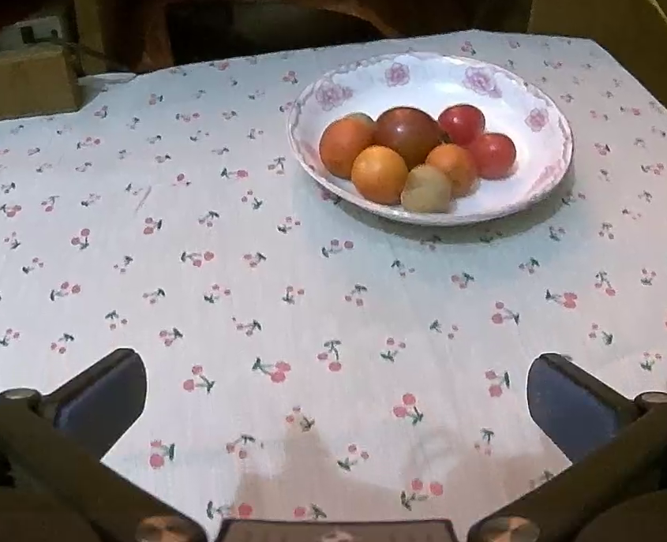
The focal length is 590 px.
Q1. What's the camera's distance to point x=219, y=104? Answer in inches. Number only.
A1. 17.5

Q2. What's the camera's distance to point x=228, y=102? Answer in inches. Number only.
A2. 17.5

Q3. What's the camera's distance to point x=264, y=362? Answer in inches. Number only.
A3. 11.3

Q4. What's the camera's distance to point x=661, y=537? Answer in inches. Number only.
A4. 2.2

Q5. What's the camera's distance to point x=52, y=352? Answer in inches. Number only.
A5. 11.2

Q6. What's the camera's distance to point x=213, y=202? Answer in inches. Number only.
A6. 14.4

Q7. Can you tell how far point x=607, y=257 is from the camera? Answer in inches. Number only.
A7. 12.8

